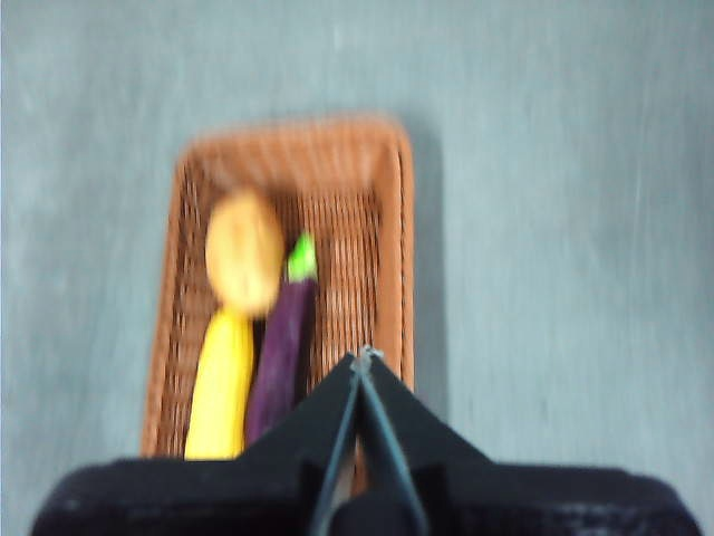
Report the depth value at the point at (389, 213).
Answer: 39.0 cm.
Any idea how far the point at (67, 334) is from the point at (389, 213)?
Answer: 31.6 cm.
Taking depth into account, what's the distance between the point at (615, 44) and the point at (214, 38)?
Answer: 38.2 cm.
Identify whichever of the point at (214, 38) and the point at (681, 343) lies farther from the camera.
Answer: The point at (214, 38).
